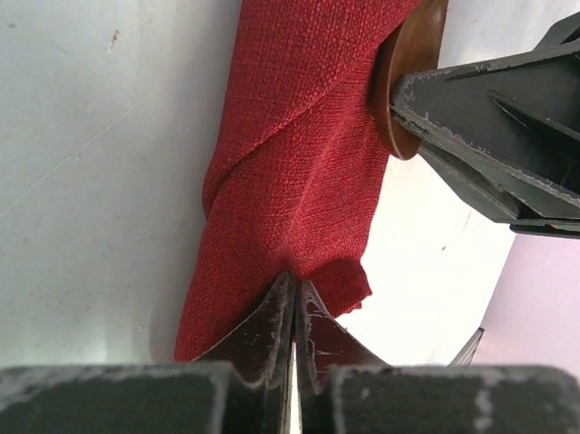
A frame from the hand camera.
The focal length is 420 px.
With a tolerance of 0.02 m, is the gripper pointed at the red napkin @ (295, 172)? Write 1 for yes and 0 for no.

0

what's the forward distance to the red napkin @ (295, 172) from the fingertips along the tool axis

0.7 cm

